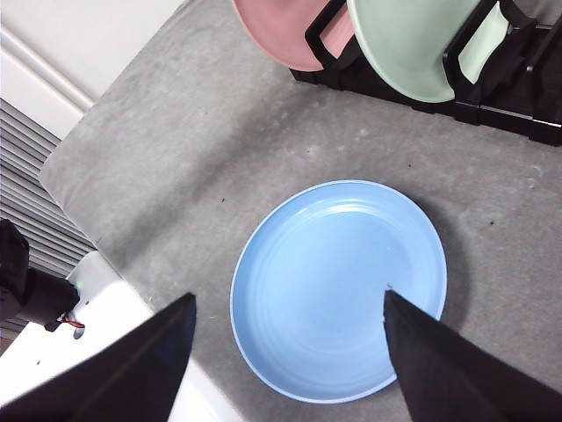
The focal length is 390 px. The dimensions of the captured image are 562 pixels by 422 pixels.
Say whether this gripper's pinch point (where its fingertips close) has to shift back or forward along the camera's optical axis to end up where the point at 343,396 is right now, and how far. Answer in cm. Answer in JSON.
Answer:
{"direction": "forward", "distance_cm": 17.8}

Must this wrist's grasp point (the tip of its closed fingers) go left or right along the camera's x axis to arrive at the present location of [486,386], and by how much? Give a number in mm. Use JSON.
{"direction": "right", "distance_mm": 35}

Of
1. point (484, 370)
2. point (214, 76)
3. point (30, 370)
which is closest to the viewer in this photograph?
point (484, 370)

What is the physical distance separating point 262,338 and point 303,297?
52 millimetres

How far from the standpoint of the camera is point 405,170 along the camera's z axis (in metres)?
0.392

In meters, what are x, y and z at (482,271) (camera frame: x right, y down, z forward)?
(0.154, 0.049, 0.315)

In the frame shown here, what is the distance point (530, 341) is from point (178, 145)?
0.501m

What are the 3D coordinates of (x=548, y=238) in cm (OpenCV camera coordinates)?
(19.9, 2.2, 30.4)

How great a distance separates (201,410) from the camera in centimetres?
37.0

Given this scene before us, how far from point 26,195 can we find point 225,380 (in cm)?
142.2

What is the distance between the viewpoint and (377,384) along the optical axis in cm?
29.5

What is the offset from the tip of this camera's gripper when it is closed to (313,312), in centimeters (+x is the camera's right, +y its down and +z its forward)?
(2.2, 6.3, 23.4)

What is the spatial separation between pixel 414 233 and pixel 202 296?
0.237 meters

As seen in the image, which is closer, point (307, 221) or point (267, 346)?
point (267, 346)

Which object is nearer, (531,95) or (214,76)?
(531,95)

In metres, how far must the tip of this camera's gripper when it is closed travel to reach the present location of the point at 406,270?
0.231

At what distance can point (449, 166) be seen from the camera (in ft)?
1.222

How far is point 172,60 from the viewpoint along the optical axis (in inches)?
29.37

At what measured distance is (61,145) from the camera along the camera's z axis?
79.2cm

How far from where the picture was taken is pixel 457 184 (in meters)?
0.360

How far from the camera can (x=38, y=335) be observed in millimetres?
533

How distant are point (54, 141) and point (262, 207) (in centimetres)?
132.2

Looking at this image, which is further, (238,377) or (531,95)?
(238,377)

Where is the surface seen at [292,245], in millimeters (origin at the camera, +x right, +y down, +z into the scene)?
(5, 36, 399)

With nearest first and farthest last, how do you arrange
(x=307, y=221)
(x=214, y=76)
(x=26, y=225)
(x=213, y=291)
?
(x=307, y=221)
(x=213, y=291)
(x=214, y=76)
(x=26, y=225)

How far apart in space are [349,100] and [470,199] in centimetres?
19.7

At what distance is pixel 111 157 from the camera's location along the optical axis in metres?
0.674
